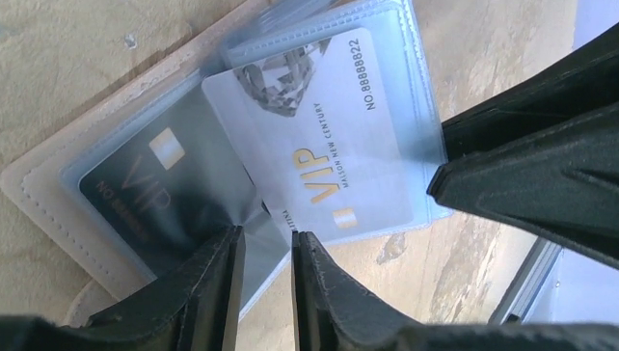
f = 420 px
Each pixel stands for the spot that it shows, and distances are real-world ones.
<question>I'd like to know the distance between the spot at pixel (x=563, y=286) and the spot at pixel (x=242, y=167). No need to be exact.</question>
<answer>Somewhere around 74 centimetres.</answer>
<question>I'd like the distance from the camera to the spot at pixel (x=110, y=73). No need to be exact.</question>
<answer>11 centimetres or so.</answer>
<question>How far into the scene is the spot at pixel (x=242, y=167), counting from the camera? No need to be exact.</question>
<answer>Looks like 15 centimetres.</answer>
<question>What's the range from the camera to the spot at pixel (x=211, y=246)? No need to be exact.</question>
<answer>It's roughly 12 centimetres from the lens.</answer>
